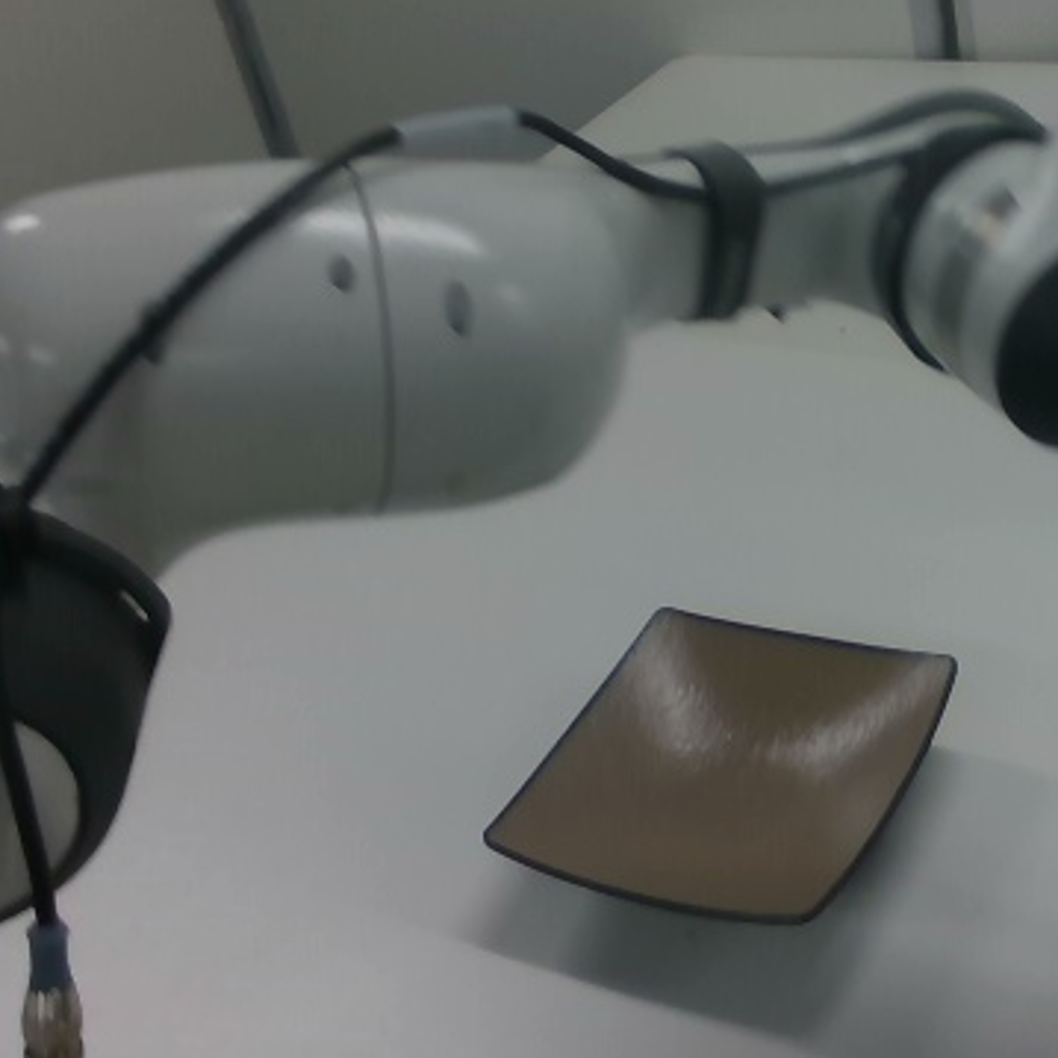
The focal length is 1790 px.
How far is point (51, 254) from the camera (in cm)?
48.4
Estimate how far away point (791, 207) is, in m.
0.67
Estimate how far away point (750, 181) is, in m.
0.66
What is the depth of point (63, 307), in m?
0.48
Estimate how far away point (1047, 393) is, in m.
0.61
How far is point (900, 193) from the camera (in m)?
0.68
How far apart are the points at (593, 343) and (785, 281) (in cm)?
16.2
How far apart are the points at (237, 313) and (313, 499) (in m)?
0.06
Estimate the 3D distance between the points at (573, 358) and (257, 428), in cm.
9.3
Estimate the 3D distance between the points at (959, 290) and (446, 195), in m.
0.19
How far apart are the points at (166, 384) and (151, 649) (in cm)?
7.3
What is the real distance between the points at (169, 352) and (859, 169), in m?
0.29
